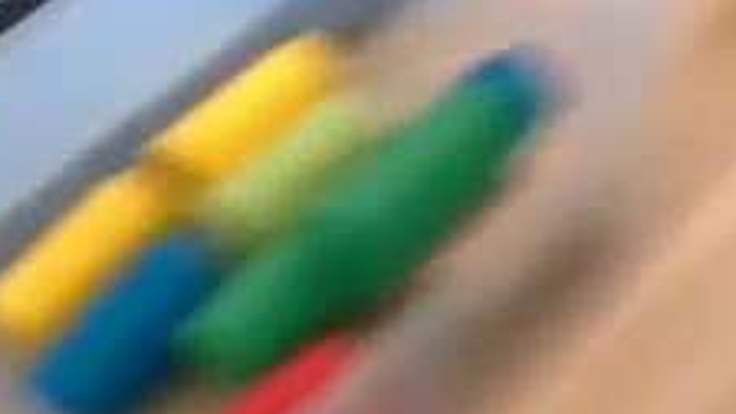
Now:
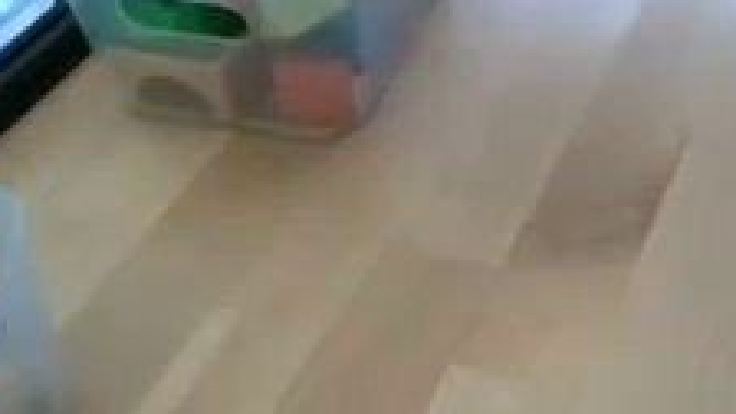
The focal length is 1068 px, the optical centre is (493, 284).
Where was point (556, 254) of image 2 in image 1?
out of view
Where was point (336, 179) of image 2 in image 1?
out of view
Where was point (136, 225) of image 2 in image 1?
[682, 22]
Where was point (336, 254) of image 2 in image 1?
out of view
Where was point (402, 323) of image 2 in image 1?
out of view
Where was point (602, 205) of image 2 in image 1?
out of view
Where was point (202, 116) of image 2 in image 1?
out of view
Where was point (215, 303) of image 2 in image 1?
out of view
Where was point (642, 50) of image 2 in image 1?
out of view
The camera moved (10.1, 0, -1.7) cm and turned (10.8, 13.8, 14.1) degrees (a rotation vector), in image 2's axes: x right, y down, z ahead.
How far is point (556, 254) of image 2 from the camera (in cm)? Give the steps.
In image 1: out of view, so can't triangulate
Depth by eye ~ 41.3 cm
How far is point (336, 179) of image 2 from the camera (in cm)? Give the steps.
In image 1: out of view, so can't triangulate
Depth by eye ~ 44.8 cm
